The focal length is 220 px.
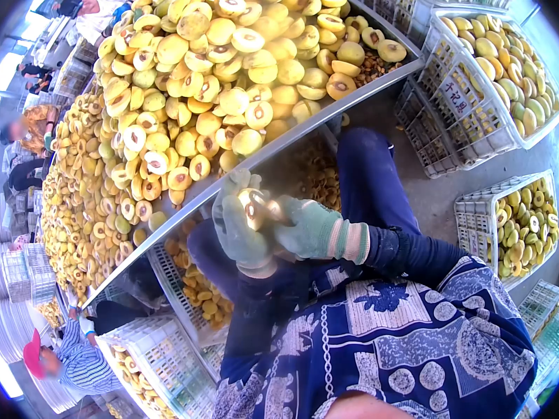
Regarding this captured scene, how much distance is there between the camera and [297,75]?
372mm

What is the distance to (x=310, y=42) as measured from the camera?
0.338 meters

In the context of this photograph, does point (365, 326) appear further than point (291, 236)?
No

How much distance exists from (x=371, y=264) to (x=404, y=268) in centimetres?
5.1

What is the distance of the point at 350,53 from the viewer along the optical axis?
0.355 metres

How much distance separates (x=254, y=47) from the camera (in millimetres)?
312

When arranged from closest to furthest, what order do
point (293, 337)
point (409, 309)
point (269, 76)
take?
point (409, 309) → point (293, 337) → point (269, 76)

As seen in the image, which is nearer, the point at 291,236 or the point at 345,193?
the point at 291,236

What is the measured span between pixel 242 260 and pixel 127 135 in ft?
1.325

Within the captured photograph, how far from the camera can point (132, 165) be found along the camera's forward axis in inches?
17.59

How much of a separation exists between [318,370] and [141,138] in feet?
1.812

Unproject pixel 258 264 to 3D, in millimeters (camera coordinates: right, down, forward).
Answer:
(-30, 80, 301)

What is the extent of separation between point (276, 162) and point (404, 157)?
53.0cm

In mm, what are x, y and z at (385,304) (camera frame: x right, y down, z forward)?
(135, 121, 229)

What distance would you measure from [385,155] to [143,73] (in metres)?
0.530

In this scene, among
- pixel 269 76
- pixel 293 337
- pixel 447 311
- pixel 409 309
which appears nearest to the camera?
pixel 447 311

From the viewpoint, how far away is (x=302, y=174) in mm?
662

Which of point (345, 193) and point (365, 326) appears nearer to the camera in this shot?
point (365, 326)

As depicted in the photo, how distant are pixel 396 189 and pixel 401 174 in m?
0.504

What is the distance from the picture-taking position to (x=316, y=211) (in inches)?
10.62

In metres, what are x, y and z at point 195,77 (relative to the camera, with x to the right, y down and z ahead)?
(-0.164, -0.257, 0.338)

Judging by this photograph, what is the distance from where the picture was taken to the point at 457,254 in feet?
0.724

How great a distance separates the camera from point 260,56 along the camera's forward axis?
33.0 centimetres
